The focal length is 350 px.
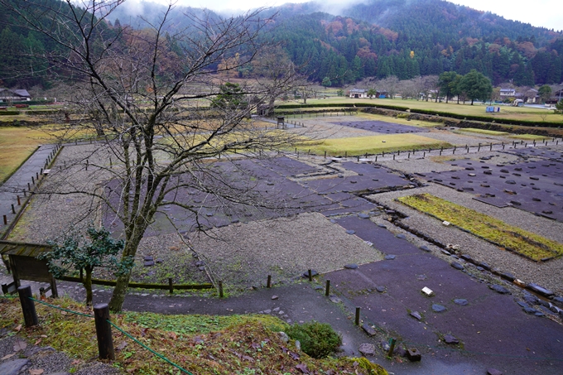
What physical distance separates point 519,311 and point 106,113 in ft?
36.6

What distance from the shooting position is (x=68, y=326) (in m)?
5.59

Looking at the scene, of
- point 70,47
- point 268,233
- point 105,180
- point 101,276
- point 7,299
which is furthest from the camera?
point 105,180

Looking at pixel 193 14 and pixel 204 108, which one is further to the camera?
pixel 204 108

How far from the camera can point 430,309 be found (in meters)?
9.33

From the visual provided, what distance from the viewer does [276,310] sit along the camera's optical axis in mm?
9016

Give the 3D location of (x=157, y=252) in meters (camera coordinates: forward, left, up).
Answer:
(12.16, 4.29, -2.27)

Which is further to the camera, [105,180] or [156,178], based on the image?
[105,180]

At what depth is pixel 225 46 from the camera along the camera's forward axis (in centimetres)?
645

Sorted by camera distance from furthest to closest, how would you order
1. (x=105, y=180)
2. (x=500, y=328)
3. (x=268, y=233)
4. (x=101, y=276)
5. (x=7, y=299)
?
(x=105, y=180) → (x=268, y=233) → (x=101, y=276) → (x=500, y=328) → (x=7, y=299)

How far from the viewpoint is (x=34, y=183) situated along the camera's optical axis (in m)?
19.8

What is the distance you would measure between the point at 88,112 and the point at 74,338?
431cm

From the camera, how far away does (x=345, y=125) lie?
46.8 metres

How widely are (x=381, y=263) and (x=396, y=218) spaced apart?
4.63 m

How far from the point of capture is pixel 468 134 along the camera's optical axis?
41.2 m

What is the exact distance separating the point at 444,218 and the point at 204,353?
1314 centimetres

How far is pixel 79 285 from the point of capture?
1009 centimetres

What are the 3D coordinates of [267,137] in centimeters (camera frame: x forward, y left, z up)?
(681, 28, 98)

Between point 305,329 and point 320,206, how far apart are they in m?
9.95

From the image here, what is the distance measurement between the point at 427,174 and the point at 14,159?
29.6m

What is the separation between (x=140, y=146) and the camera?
7.15m

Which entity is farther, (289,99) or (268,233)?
(268,233)

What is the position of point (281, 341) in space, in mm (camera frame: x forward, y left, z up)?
(6719, 8, -2946)
